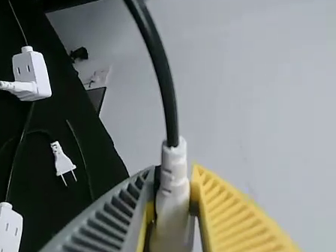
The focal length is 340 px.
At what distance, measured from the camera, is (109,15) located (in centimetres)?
174.9

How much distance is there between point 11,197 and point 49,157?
82 mm

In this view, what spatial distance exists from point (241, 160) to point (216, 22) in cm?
69.7

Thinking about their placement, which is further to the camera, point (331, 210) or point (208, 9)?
point (208, 9)

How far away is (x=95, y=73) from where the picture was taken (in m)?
1.609

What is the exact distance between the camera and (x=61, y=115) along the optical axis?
0.457 meters

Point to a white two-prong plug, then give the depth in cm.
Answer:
(172,205), 11.6 cm

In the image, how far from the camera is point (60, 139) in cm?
44.1

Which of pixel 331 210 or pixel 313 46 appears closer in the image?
pixel 331 210

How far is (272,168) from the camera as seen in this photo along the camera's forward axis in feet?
3.326

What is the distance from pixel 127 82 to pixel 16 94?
1136mm

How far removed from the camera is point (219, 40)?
4.639 feet

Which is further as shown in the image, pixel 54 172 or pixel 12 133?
pixel 54 172

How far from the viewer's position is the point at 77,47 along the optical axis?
69.07 inches

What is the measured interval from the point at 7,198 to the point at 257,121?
0.921 m

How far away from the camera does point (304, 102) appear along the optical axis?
1.108 meters

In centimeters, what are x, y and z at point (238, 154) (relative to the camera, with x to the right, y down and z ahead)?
(22.5, 9.0, 108.2)

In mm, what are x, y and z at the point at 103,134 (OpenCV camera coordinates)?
(-108, 14, 573)
